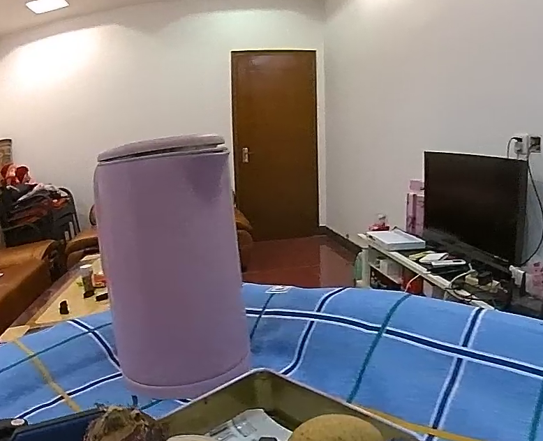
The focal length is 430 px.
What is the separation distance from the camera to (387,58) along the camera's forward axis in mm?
2920

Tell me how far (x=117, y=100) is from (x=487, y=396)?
173.80 inches

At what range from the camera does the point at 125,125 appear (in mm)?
4136

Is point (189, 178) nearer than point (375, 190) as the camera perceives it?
Yes

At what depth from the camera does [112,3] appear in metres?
3.889

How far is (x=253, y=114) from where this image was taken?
4.357m

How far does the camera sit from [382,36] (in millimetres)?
2970

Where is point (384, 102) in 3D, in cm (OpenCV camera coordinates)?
(78.5, -90.4, 301.8)

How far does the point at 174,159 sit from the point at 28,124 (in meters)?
4.466

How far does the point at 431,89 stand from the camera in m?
2.354

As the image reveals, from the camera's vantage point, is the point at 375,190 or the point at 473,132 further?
the point at 375,190

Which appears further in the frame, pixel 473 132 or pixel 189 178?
pixel 473 132

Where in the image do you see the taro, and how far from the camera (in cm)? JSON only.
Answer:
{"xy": [118, 428], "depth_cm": 15.6}

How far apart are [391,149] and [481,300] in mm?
1722

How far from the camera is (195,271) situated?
356mm

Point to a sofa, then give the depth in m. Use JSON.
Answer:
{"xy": [14, 289], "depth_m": 2.364}

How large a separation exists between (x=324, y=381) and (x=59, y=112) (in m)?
4.458

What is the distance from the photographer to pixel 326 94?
4.320 metres

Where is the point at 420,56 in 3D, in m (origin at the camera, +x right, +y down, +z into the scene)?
(0.867, -1.082, 2.452)
